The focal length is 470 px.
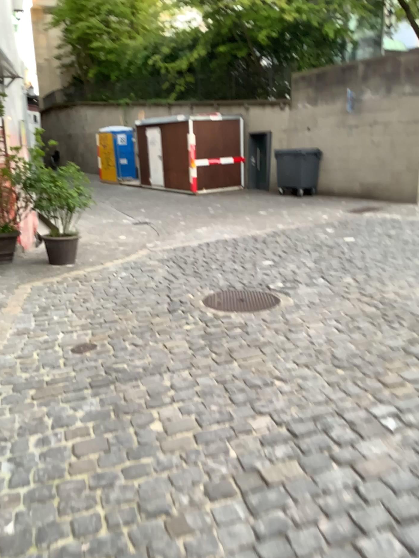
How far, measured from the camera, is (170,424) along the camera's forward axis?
247 cm

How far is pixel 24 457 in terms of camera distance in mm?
2223

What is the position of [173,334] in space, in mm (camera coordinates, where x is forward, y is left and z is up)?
(3683, 284, -431)

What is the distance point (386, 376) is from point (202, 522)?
1.60 meters

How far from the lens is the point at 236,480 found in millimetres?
2048

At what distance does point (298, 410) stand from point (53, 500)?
4.24 ft

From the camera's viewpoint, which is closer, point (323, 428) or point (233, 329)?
point (323, 428)

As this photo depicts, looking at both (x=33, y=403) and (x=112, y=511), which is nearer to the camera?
(x=112, y=511)

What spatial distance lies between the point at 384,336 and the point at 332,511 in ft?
6.28

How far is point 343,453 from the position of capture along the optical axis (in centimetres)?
220

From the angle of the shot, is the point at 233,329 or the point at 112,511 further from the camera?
the point at 233,329

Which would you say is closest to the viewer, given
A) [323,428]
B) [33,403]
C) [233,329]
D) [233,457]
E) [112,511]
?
[112,511]

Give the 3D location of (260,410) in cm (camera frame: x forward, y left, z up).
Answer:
(256, -28, -71)

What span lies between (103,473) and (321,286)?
3234 mm

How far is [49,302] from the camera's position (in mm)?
4628

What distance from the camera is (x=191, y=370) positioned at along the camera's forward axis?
10.0 ft

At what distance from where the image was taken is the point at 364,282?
16.0 feet

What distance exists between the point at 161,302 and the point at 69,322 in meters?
0.88

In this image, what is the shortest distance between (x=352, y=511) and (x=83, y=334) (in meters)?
2.51

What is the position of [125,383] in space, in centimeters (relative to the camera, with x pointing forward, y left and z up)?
(291, 51, -64)

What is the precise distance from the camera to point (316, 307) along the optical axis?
13.8 ft

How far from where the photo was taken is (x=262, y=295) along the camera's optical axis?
452 cm

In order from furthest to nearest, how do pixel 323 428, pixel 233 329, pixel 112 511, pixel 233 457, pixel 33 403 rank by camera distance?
1. pixel 233 329
2. pixel 33 403
3. pixel 323 428
4. pixel 233 457
5. pixel 112 511
